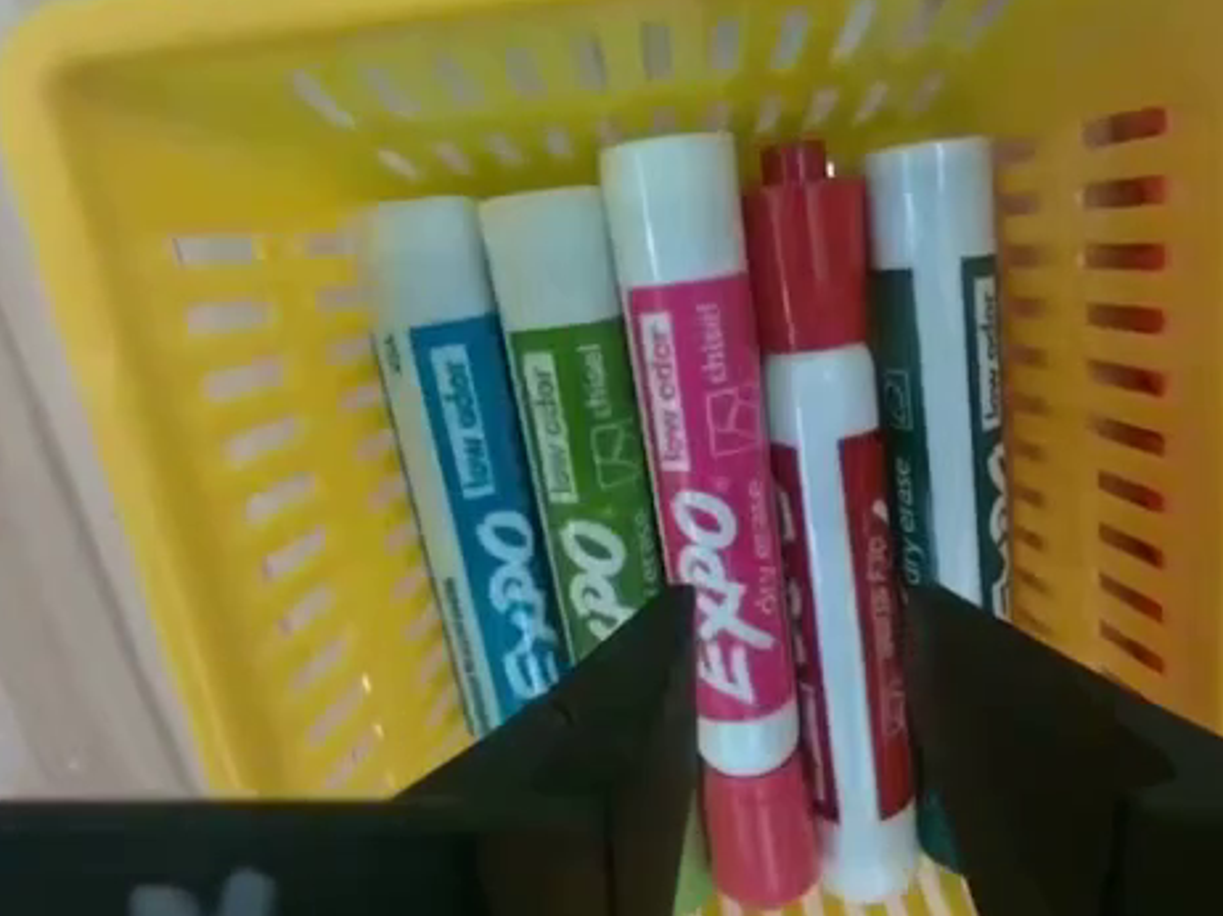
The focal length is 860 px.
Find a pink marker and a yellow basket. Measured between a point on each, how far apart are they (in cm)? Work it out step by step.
Pink marker: pixel (668, 178), depth ≈ 10.5 cm
Yellow basket: pixel (226, 112), depth ≈ 8.5 cm
Difference in the image plane ≈ 4.3 cm
Depth difference = 10.5 − 8.5 = 2.0 cm
Distance = √(difference in the image plane² + depth difference²) = √(4.3² + 2.0²) = 4.7 cm
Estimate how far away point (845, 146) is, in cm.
12.6
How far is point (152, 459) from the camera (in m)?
0.085
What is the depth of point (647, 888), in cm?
7.2
